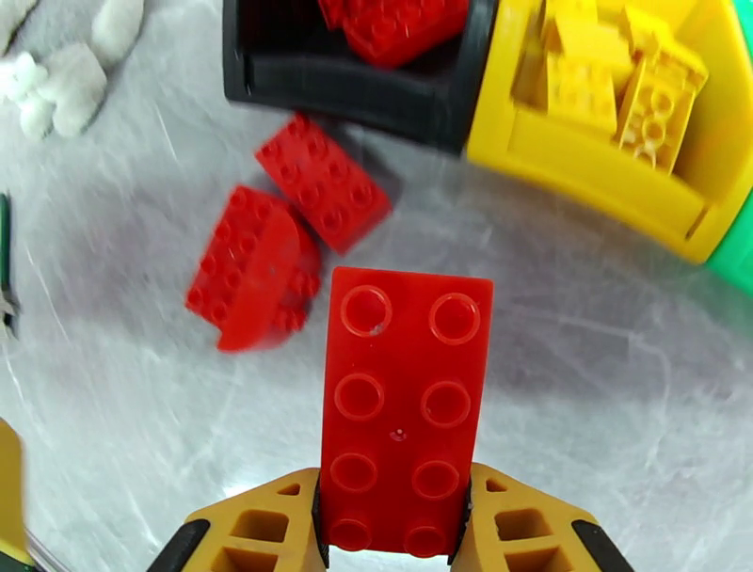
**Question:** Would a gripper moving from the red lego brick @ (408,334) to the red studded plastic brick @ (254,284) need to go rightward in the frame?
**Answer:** No

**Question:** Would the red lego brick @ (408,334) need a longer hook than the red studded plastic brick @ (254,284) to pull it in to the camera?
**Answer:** No

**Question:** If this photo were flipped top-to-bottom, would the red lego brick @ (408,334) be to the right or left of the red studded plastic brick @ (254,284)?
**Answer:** Right

